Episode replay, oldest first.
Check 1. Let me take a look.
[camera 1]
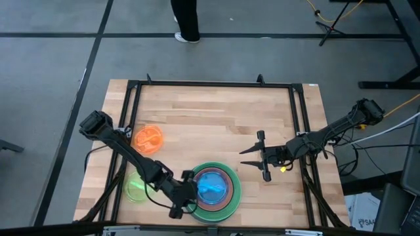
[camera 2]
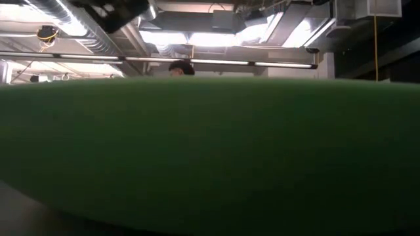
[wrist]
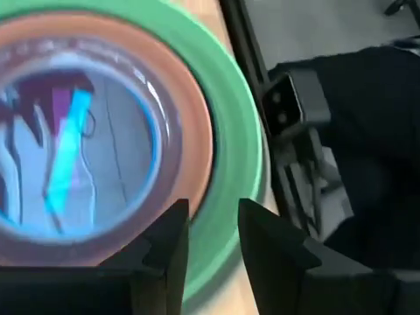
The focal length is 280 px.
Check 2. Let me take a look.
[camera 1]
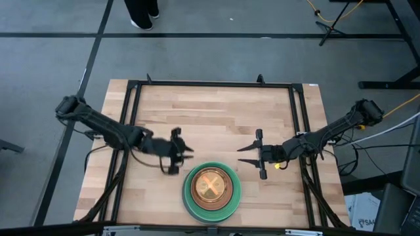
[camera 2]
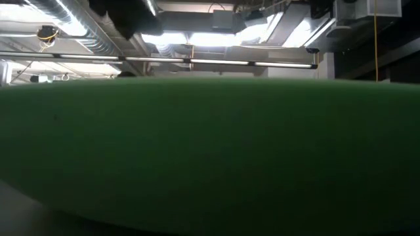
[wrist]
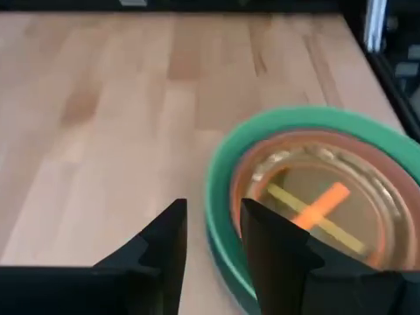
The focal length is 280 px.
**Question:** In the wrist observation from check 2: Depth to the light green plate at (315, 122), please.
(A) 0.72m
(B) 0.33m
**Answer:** B

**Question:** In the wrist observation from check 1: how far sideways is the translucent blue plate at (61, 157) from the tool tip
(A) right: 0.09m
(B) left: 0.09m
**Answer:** B

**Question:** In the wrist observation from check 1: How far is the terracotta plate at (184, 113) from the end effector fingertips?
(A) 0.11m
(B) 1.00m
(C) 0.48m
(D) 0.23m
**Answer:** A

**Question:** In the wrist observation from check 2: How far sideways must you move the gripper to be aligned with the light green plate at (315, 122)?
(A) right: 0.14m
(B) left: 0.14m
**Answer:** A

